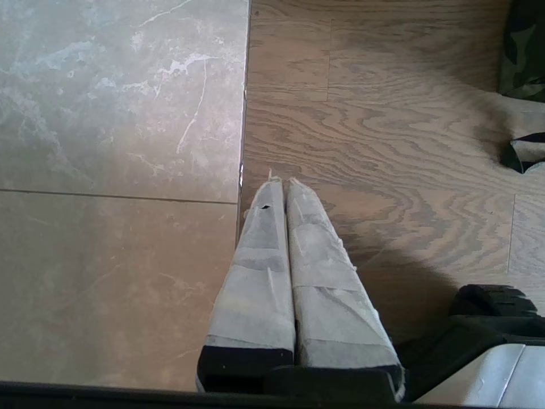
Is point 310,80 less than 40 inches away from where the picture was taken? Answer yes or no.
Yes
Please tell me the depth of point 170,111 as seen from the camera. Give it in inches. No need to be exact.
Looks like 23 inches.
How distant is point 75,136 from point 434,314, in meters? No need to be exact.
~0.66 meters
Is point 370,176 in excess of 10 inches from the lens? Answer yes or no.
Yes
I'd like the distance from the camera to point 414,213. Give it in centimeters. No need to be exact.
I'd say 61 centimeters.
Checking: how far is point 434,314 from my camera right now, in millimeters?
It's about 618 millimeters away.
